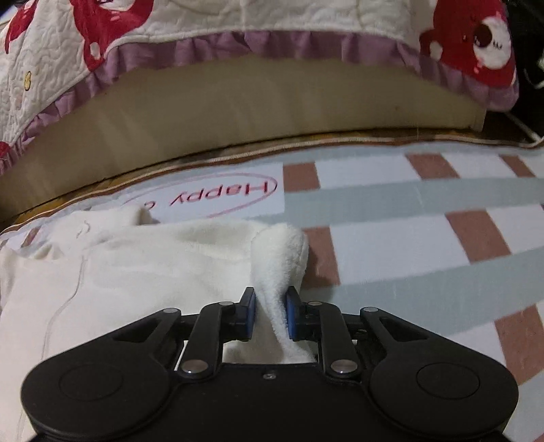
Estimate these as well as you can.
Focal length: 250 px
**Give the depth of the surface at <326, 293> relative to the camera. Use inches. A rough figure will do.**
8 inches

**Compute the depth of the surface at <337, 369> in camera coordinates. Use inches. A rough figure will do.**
2 inches

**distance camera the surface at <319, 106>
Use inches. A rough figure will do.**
14 inches

